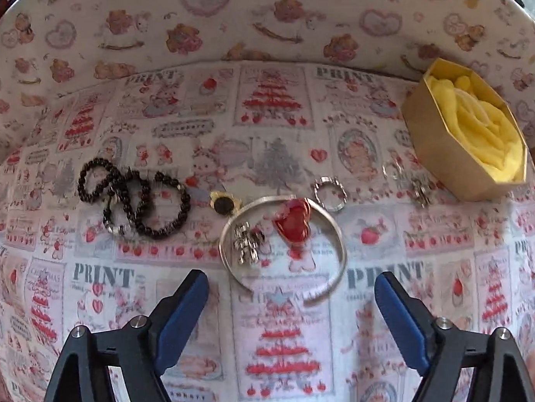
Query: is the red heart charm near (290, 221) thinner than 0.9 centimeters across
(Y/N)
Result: N
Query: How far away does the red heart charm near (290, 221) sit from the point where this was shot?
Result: 13.3 centimeters
